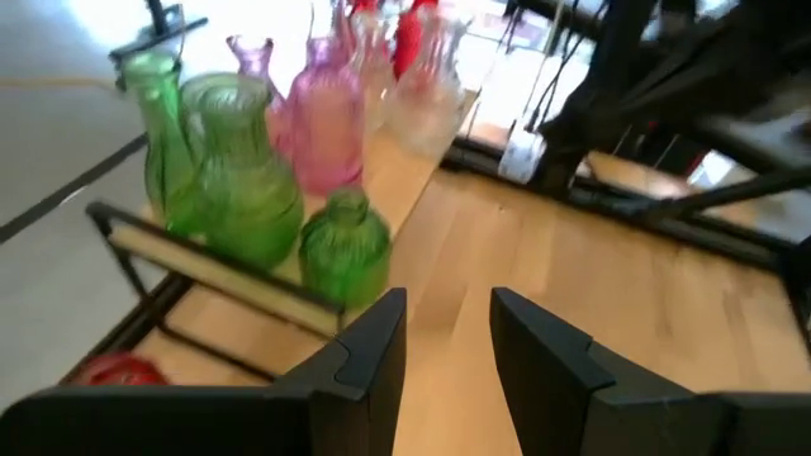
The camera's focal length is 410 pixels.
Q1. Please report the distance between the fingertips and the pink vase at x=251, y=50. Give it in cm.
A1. 29.3

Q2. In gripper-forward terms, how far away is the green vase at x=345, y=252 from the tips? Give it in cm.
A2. 14.6

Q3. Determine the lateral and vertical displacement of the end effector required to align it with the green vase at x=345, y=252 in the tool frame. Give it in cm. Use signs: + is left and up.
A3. 5.2, -4.7

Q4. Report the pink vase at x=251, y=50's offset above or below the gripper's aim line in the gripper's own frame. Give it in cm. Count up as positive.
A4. 8.1

